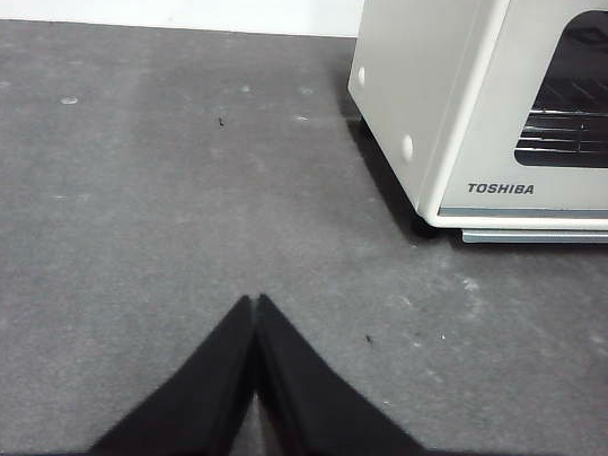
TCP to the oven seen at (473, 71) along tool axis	6.3 inches
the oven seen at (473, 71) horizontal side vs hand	right
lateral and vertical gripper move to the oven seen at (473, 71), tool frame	right: 4.3 inches, up: 1.3 inches
